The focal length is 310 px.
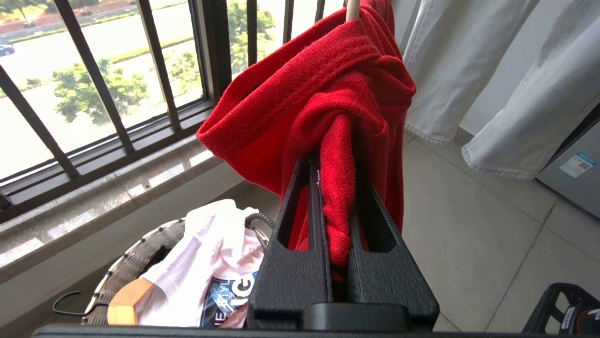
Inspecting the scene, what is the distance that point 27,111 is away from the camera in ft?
1.835

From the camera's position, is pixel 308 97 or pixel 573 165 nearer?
pixel 308 97

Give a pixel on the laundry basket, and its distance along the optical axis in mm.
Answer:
(126, 268), 596 mm

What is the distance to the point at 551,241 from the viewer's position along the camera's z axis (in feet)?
3.688

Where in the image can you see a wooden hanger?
(123, 300)

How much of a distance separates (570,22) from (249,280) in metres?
0.737

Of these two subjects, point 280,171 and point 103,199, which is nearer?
point 280,171

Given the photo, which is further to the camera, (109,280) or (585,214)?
(585,214)

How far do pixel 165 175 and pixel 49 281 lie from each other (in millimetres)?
339

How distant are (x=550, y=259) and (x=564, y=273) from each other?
53 mm

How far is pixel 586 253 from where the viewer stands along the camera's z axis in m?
1.094

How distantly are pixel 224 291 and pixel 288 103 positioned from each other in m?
0.527

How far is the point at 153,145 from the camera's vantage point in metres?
0.780

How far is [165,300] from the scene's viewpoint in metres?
0.580

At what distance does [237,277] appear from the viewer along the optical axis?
0.595 m

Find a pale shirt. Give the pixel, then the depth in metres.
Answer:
[211, 262], 0.603 metres

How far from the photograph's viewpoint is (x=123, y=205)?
2.371ft

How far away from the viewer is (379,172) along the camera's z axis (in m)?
0.130

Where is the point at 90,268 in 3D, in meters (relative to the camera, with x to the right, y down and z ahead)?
(-0.522, 0.236, 0.746)

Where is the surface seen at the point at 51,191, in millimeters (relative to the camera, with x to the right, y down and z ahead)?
(-538, 41, 649)
